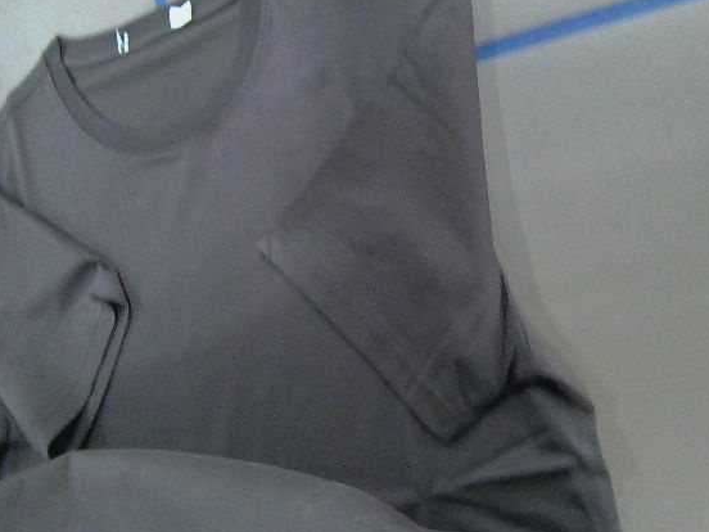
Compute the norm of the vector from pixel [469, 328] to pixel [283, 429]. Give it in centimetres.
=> 14 cm
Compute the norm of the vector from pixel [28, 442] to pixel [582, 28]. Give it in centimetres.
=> 49 cm
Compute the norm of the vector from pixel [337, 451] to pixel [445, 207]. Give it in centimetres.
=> 17 cm
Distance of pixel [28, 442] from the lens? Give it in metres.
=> 0.48 m
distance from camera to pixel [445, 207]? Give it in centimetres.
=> 35 cm
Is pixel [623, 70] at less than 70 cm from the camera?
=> Yes
